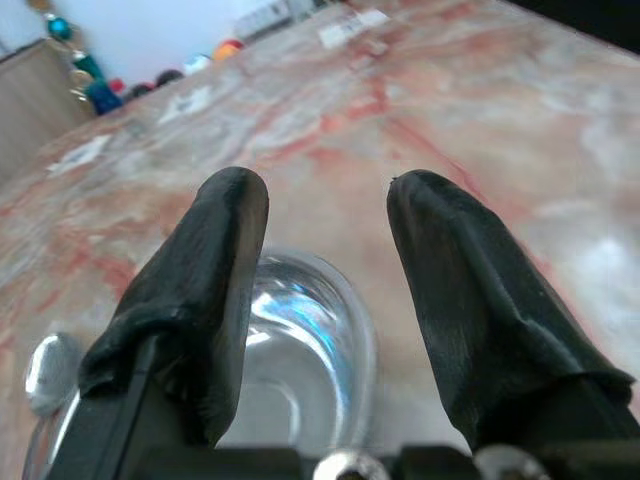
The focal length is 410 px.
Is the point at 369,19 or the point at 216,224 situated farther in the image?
the point at 369,19

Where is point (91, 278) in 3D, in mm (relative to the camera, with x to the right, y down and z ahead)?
(-207, 36, 367)

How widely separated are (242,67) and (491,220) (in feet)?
2.441

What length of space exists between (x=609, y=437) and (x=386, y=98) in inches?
14.61

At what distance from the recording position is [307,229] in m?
0.284

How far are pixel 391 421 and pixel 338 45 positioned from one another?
54.8cm

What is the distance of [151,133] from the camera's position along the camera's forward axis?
0.652 meters

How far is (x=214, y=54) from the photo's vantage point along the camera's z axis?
1.235 metres

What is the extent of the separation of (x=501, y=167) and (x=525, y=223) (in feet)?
0.174

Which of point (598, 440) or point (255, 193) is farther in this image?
point (255, 193)

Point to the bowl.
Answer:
(300,341)

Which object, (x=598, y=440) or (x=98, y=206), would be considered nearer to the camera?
(x=598, y=440)

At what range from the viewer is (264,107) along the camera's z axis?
20.21 inches

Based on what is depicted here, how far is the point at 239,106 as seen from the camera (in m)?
0.561

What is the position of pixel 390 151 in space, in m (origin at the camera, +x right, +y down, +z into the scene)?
(0.056, -0.068, 0.316)

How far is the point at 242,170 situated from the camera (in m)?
0.095

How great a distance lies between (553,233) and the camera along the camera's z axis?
202 mm

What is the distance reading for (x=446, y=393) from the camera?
72 mm
